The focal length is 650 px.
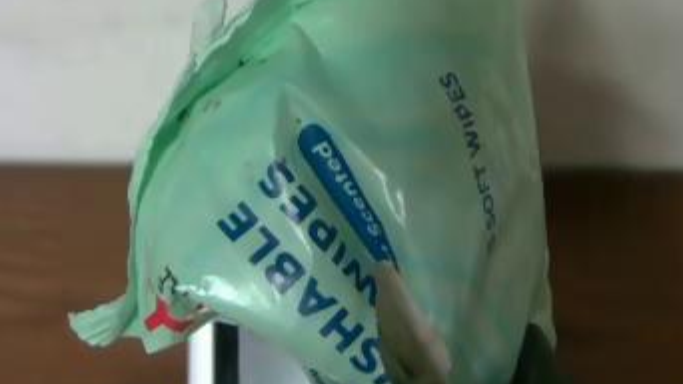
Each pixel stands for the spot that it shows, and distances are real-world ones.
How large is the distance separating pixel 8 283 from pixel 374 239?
254 mm

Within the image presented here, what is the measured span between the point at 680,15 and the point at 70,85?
211 mm

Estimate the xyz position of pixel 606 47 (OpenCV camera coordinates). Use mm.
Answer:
(82, -45, 190)

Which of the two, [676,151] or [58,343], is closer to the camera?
[676,151]

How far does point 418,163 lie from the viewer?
0.08 meters

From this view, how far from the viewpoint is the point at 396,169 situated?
0.07 meters

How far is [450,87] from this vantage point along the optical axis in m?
0.08

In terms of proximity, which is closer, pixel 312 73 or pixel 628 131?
pixel 312 73

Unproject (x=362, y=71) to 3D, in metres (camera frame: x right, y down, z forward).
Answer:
(0.003, -0.015, 0.078)

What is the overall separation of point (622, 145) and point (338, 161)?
0.646 feet

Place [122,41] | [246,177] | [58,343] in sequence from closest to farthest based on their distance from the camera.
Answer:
[246,177] < [122,41] < [58,343]

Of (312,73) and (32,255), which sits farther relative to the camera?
(32,255)

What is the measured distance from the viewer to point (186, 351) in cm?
25.6

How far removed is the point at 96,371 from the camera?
0.854ft

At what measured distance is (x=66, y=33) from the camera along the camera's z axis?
225 millimetres

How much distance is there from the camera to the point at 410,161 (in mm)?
76

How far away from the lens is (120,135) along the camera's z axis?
0.28 m

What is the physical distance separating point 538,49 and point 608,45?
0.02 meters

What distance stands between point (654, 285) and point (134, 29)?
205 millimetres

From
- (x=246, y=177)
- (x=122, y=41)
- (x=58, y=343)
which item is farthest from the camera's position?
(x=58, y=343)

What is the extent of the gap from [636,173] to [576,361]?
8.2 centimetres

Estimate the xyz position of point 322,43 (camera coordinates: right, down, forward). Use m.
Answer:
(-0.002, -0.018, 0.080)

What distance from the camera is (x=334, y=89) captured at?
0.253 ft
